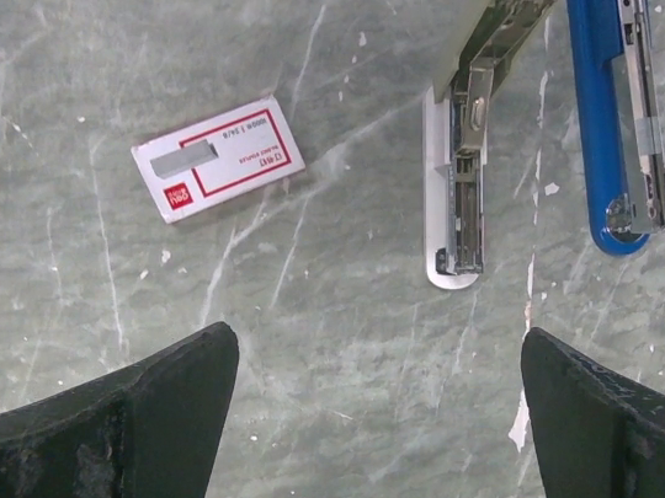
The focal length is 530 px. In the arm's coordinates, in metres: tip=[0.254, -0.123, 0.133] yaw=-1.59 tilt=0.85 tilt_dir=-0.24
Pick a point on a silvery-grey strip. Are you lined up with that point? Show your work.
Silvery-grey strip: pixel (184, 160)
Spot straight below the gripper: (325, 291)
Error right in the image: about -0.065 m
Error up in the image: about 0.062 m
Image right, in the arm's axes = (cos(yaw), sin(yaw)) = (cos(-1.59), sin(-1.59)) = (-0.019, -1.000)
Image up, in the arm's axes = (-sin(yaw), cos(yaw)) = (1.000, -0.019)
Move = error right * image right + error up * image up = -0.065 * (-0.019, -1.000) + 0.062 * (1.000, -0.019) = (0.063, 0.064) m
Goal = tip + move = (0.254, -0.123) + (0.063, 0.064) = (0.317, -0.059) m
Distance to move = sqrt(0.063^2 + 0.064^2) = 0.090 m
Lined up (within 0.02 m)? 0.090 >= 0.02, so no
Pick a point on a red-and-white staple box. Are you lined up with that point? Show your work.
Red-and-white staple box: pixel (219, 161)
Spot straight below the gripper: (325, 291)
Error right in the image: about -0.050 m
Error up in the image: about 0.062 m
Image right, in the arm's axes = (cos(yaw), sin(yaw)) = (cos(-1.59), sin(-1.59)) = (-0.019, -1.000)
Image up, in the arm's axes = (-sin(yaw), cos(yaw)) = (1.000, -0.019)
Move = error right * image right + error up * image up = -0.050 * (-0.019, -1.000) + 0.062 * (1.000, -0.019) = (0.063, 0.049) m
Goal = tip + move = (0.254, -0.123) + (0.063, 0.049) = (0.317, -0.074) m
Distance to move = sqrt(0.063^2 + 0.049^2) = 0.080 m
Lined up (within 0.02 m)? 0.080 >= 0.02, so no
